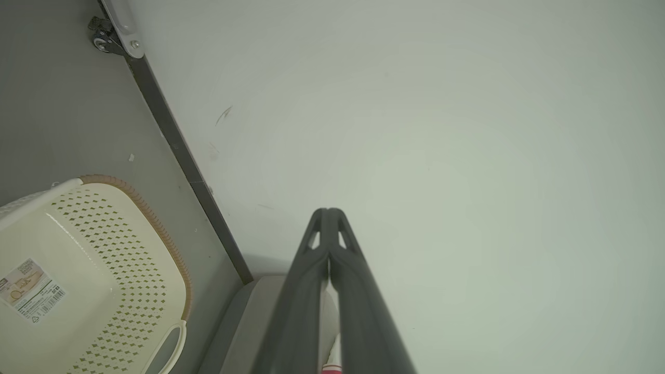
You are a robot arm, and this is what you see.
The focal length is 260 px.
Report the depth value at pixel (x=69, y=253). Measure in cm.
37.2 cm
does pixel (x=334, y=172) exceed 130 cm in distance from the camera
no
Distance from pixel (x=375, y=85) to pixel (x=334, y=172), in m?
0.215 m
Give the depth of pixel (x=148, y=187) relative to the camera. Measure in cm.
53.7 cm
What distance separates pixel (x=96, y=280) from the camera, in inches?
16.1 in
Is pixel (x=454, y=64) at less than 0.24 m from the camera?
no
